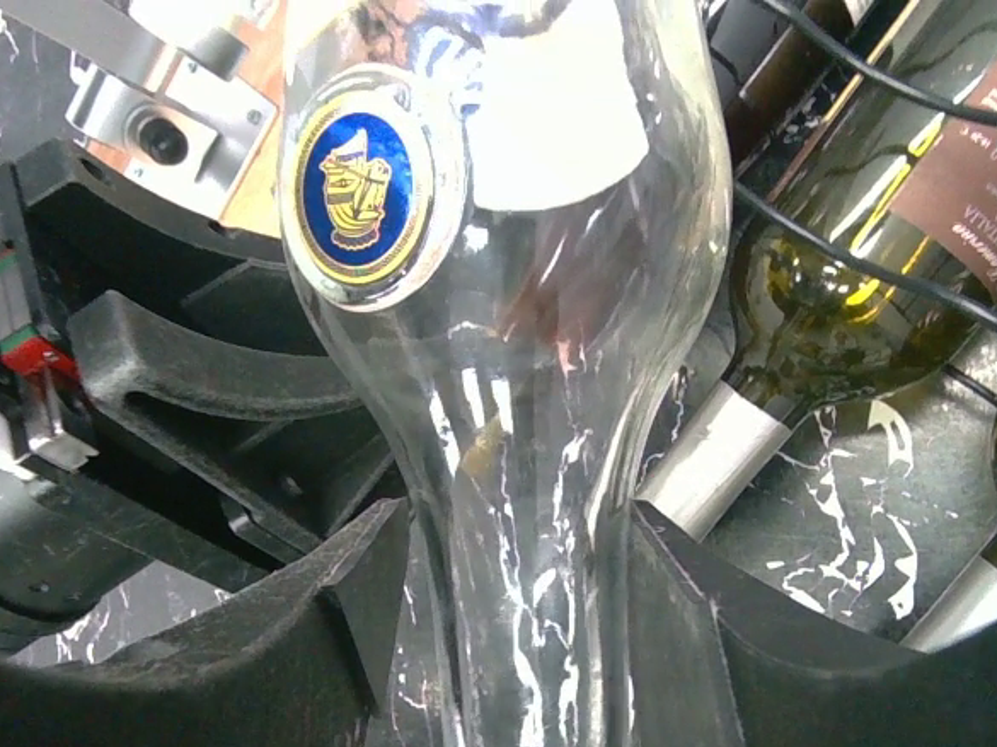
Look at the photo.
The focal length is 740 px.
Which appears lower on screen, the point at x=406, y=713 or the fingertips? The point at x=406, y=713 is lower in the 2D image.
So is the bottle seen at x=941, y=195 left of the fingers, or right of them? Pretty sure it's right.
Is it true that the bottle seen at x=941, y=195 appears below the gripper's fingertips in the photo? No.
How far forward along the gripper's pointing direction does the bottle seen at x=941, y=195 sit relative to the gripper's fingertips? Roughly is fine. About 3 in, forward only.
